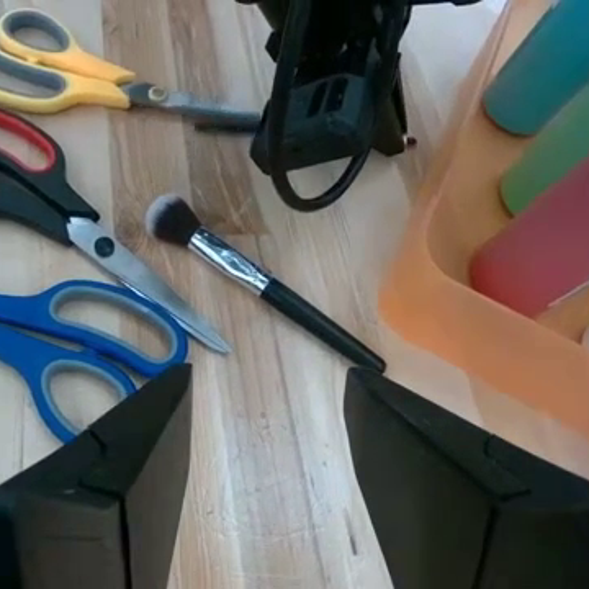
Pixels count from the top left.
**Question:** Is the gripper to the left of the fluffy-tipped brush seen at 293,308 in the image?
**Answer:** yes

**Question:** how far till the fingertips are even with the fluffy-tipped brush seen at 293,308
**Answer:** roughly 6.0 inches

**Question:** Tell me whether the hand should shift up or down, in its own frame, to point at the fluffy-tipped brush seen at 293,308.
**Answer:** down

